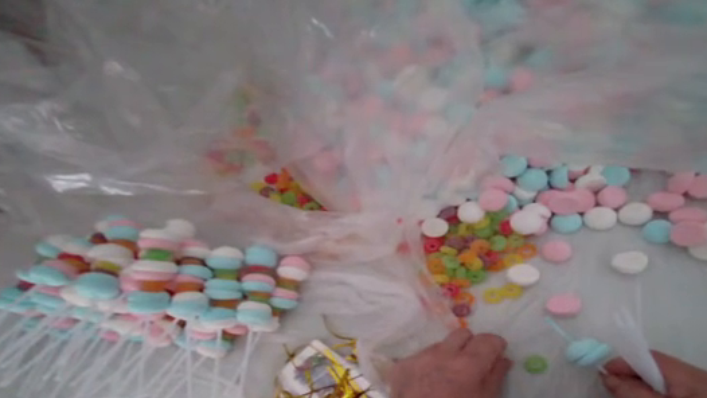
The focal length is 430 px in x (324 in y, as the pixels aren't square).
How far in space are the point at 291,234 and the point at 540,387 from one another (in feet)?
0.88

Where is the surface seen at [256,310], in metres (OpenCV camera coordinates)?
(-0.084, 0.126, 0.368)

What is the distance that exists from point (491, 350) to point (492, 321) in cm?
6.8

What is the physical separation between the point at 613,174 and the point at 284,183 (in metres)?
0.32

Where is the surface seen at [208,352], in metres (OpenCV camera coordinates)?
(-0.132, 0.182, 0.379)

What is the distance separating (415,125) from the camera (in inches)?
15.02

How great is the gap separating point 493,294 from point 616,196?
154 mm

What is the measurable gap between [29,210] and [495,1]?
1.439 ft

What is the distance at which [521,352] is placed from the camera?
304 mm

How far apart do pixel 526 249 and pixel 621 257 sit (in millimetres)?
76

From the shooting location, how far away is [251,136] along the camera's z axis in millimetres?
530

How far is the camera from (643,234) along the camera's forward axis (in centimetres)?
33.1

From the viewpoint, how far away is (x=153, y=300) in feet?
1.14

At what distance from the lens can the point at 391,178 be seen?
39.7 cm

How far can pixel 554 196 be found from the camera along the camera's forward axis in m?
0.36

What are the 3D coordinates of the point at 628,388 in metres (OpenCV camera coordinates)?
(0.177, 0.158, 0.228)

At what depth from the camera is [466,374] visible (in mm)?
241

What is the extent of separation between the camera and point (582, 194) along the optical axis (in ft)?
1.18
